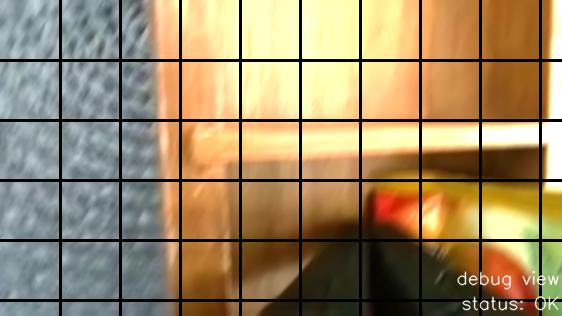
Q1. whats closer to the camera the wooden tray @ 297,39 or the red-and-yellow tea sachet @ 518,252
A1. The red-and-yellow tea sachet

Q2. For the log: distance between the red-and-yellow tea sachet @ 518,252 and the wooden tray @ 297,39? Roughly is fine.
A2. 7 centimetres

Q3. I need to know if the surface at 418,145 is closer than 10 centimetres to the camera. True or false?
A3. True

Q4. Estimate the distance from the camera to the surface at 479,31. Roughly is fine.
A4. 11 centimetres

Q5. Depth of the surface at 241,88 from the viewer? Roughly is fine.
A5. 10 centimetres

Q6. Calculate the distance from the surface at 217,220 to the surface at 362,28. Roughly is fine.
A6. 6 centimetres

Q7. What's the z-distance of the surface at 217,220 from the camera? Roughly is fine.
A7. 8 centimetres

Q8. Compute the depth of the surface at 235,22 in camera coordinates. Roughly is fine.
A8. 10 centimetres

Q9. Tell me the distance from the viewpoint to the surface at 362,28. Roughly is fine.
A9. 10 centimetres

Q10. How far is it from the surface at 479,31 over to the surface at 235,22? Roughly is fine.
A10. 7 centimetres

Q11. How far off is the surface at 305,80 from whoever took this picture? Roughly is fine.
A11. 10 centimetres

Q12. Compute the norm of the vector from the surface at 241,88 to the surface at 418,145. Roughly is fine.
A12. 4 centimetres

